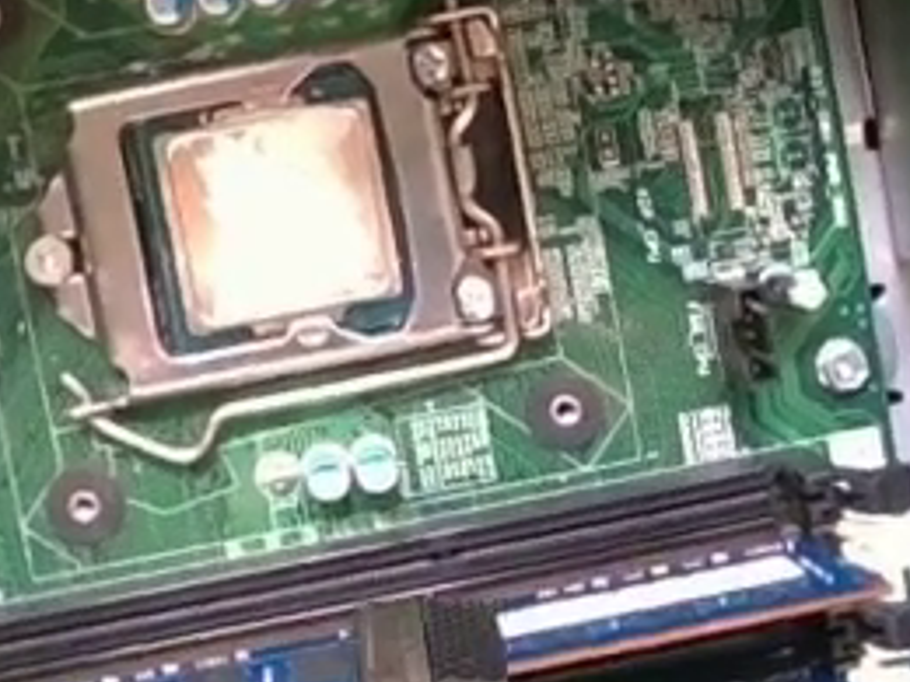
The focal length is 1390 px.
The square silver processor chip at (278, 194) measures 3.3 centimeters across.
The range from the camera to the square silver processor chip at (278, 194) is 20.5 centimeters.
